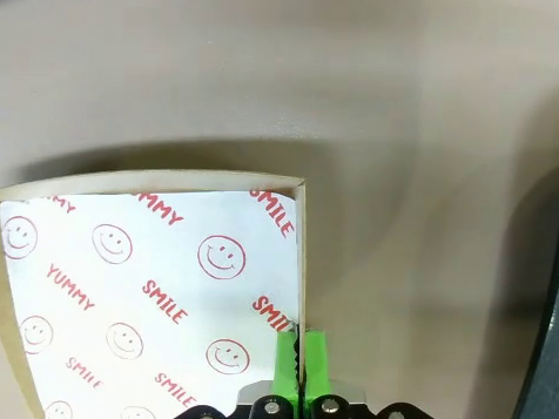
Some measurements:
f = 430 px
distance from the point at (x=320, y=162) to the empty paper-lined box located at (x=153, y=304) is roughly eight centimetres
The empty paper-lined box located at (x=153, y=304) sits fifteen centimetres from the camera.
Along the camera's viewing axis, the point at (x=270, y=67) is thirteen centimetres out.
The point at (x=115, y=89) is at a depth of thirteen centimetres.
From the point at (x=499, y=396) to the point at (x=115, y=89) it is nineteen centimetres.
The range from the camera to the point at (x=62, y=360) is sixteen centimetres.
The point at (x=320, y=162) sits fourteen centimetres from the camera.
